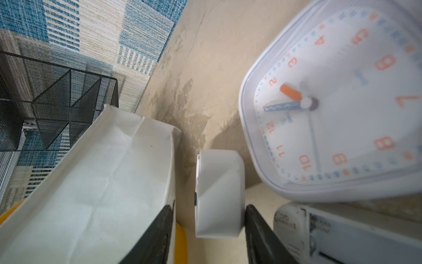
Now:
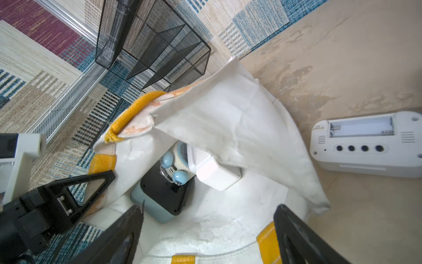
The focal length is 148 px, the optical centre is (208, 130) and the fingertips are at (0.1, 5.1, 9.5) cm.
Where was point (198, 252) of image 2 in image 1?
out of view
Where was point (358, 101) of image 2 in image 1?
[224, 119]
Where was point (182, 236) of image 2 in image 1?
out of view
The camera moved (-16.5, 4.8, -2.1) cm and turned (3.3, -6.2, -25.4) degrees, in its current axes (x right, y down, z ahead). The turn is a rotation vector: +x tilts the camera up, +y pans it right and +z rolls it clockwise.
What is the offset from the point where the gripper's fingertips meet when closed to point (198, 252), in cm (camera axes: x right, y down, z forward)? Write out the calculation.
Same point in image 1: out of view, so can't triangulate
Estimated depth ~ 22.3 cm
Right of the camera ~ -1.5 cm
Down from the camera ~ 17.1 cm
Offset = (right, down, depth) - fingertips = (-1.5, 17.1, 22.3) - (0.1, 5.1, 9.5) = (-1.6, 12.0, 12.8) cm
Between the fingers? no
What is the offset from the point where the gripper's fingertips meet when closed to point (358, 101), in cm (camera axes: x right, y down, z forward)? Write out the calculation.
Same point in image 1: (224, 119)
Lens distortion: small
Without the rotation = (224, 119) rotated by (-3.3, 6.2, 25.4) degrees = (241, 139)
Shift in x = 241 - 358 = -117 px
Pixels from centre = 241 - 208 = 33 px
Depth = (focal length * move right - pixels from centre * move ahead) / shift = (148 * (-16.5) - 33 * (-2.1)) / (-117) = (-2442 - (-69.3)) / (-117) = -2372.7 / (-117) = 20.3 cm
Right of the camera ~ 20.6 cm
Down from the camera ~ -3.6 cm
Offset = (right, down, depth) - fingertips = (20.6, -3.6, 20.3) - (0.1, 5.1, 9.5) = (20.5, -8.7, 10.8) cm
Between the fingers? no
